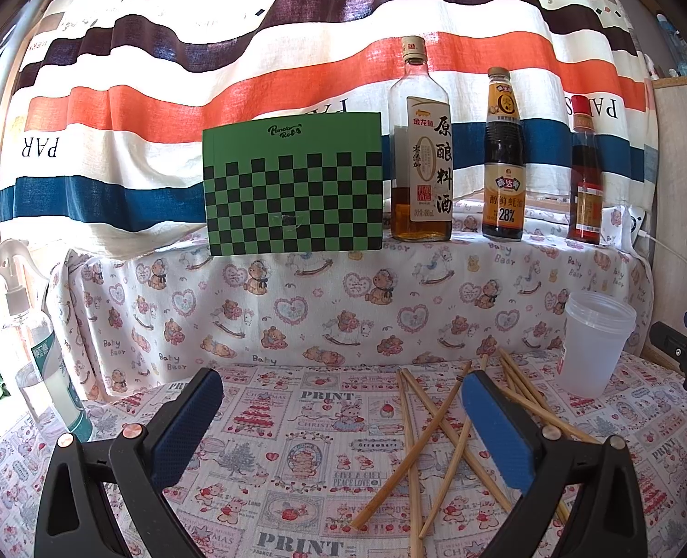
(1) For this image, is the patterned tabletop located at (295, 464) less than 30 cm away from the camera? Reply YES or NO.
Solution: YES
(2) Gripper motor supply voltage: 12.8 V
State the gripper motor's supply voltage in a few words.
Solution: 12.8 V
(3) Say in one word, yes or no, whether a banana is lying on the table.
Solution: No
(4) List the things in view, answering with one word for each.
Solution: Gripper, sticks, cup, bottles, box, tablecloth, curtain
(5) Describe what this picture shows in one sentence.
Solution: Two dark gripper fingers reach toward a pile of wooden sticks on a cloth-covered table, with a clear plastic cup to the right and a green checkered box and three bottles on a ledge behind.
